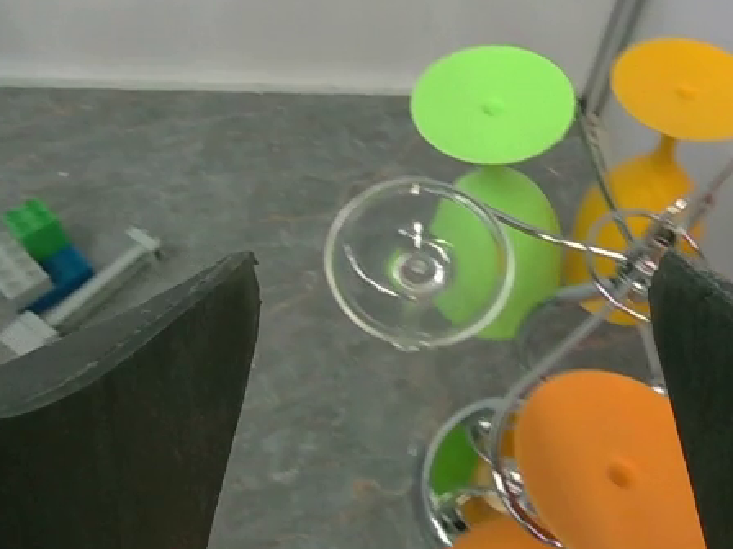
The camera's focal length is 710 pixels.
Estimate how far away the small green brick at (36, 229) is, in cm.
57.3
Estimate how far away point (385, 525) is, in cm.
51.9
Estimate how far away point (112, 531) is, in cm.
8.6
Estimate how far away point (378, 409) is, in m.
0.575
